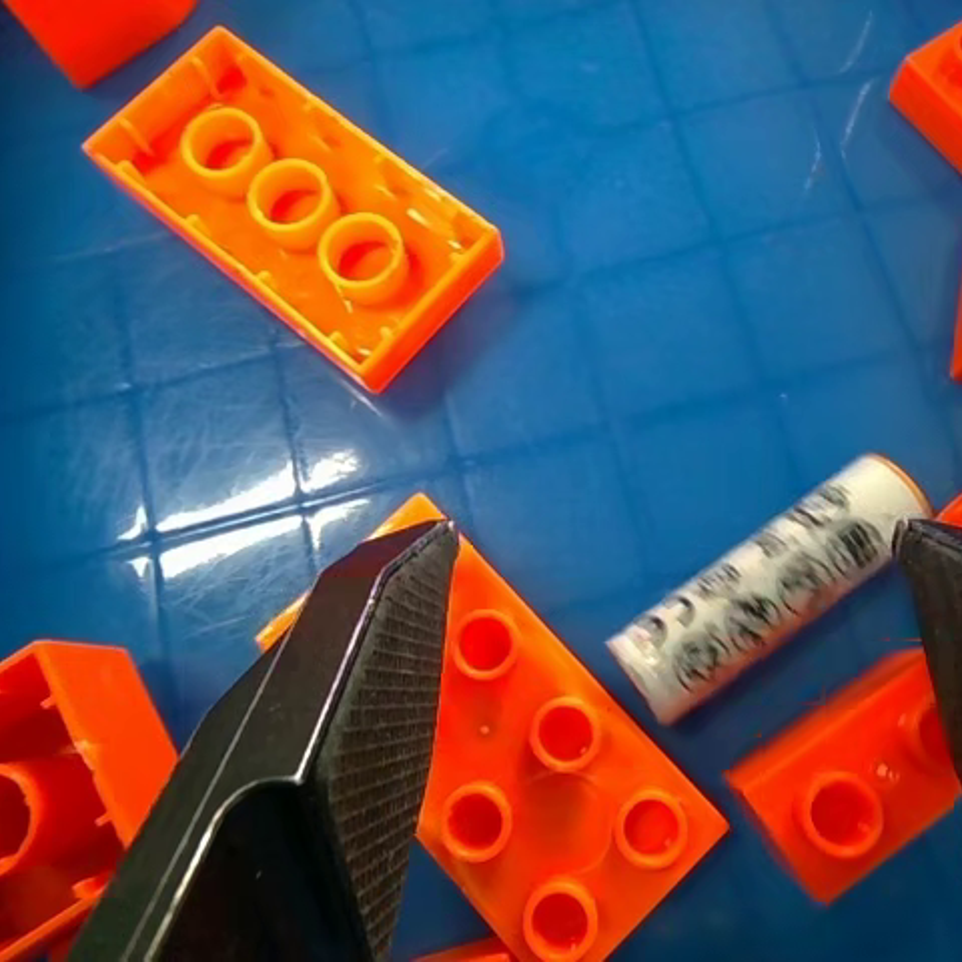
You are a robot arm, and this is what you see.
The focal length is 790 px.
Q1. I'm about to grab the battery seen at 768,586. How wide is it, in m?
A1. Looks like 0.014 metres.

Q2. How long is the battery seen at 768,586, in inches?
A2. Roughly 2.0 inches.

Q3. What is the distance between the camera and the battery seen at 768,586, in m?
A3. It's roughly 0.112 metres from the lens.

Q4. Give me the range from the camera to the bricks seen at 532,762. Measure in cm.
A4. Roughly 10.6 centimetres.

